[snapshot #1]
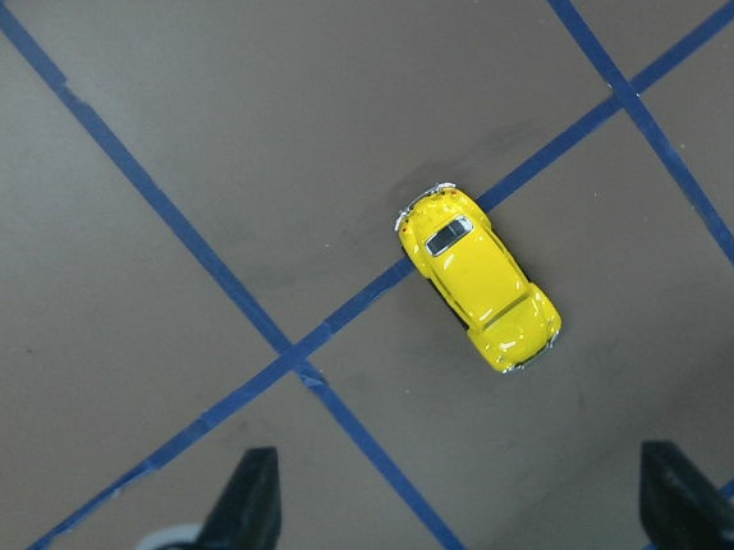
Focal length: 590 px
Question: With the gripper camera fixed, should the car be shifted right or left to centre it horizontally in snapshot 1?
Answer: left

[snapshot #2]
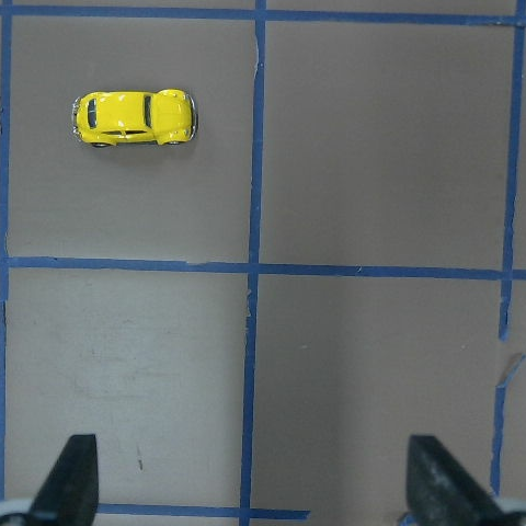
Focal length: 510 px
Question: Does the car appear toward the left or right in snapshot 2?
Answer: left

